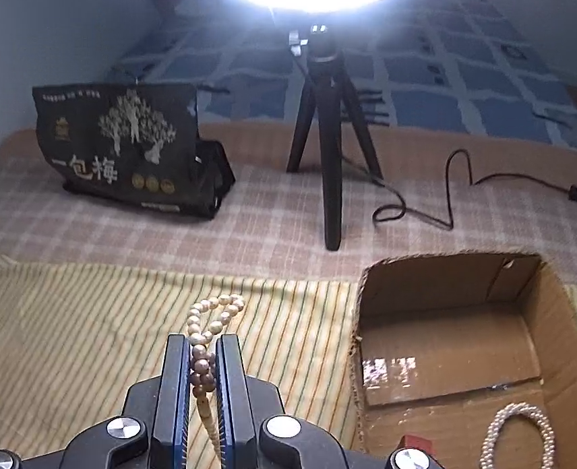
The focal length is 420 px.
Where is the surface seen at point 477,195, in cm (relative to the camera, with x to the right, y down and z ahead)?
(22.0, -4.4, 44.3)

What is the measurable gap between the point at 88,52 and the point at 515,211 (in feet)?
2.78

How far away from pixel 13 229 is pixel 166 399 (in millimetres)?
475

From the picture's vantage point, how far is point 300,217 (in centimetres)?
43.2

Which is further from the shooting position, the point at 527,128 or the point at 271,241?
the point at 527,128

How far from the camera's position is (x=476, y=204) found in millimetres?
431

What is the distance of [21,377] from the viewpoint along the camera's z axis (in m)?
0.30

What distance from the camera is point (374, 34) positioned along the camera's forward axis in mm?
849

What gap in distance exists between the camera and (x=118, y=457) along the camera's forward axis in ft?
0.22

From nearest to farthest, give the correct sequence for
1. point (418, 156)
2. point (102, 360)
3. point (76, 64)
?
point (102, 360) → point (418, 156) → point (76, 64)

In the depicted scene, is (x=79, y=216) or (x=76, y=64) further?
(x=76, y=64)

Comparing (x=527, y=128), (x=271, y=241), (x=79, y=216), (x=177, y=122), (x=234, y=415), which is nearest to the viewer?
(x=234, y=415)

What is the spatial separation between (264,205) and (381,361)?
0.22 meters

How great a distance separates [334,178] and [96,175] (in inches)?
10.57

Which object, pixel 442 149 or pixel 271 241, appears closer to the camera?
pixel 271 241

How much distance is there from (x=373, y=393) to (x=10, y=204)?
0.51 m

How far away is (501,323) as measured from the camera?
319mm

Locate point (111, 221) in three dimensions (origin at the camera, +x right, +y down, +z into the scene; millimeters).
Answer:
(-199, -15, 439)

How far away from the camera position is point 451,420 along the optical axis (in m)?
0.27

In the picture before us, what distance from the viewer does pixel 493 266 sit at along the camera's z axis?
1.009 feet

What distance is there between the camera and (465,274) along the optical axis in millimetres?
312

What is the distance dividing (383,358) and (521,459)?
0.467 ft

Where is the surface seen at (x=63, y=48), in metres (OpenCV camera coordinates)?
(-0.434, -0.382, 0.685)
